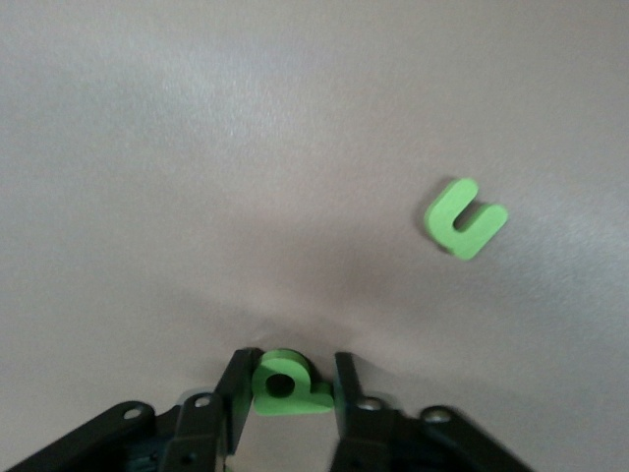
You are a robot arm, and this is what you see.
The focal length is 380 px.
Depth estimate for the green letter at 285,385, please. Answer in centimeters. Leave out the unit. 15.2
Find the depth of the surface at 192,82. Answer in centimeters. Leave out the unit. 14.6
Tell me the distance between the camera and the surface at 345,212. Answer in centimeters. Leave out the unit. 14.9
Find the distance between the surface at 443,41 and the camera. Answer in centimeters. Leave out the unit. 13.8
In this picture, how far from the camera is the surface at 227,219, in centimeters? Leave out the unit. 15.2
